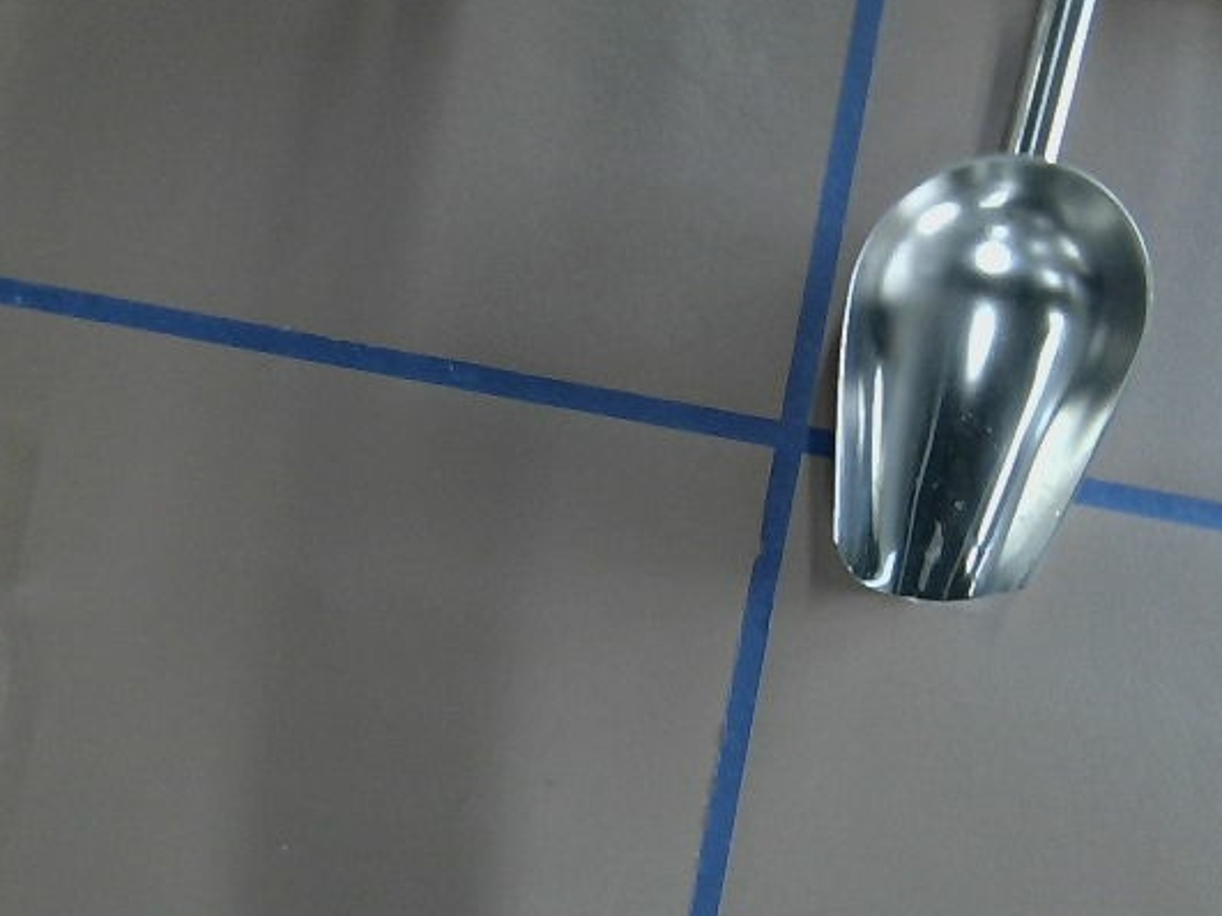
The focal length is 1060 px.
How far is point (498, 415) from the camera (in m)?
0.389
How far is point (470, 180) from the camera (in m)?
0.393
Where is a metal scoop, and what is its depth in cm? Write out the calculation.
Pixel: (997, 304)
Edges: (867, 242), (1137, 342)
Size in the image = √((1137 − 867)² + (342 − 242)²) = 288 px
Actual size ≈ 9.4 cm
Depth = focal length × actual size / size in the image = 1060 × 9.4 / 288 = 34.6 cm
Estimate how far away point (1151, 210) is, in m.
0.388
